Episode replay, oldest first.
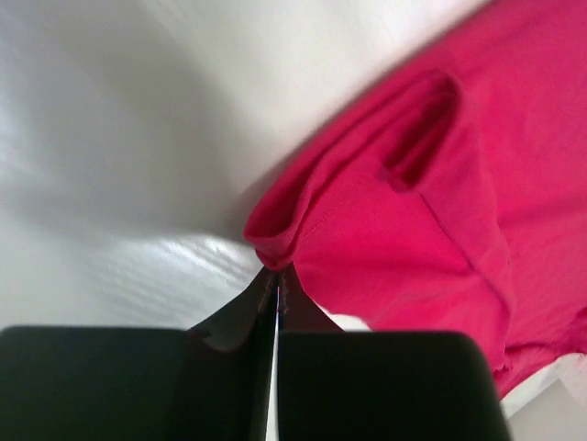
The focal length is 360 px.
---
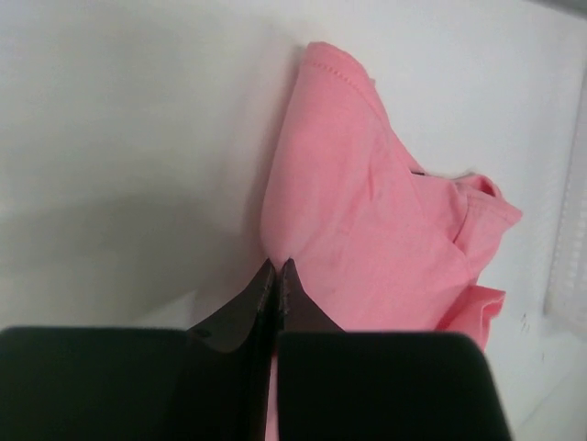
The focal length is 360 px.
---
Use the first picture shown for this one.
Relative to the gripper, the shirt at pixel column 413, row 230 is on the right.
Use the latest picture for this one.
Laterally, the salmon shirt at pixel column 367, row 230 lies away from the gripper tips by 0.045 meters right.
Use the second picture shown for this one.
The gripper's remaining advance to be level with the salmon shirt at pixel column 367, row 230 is 0.038 meters.
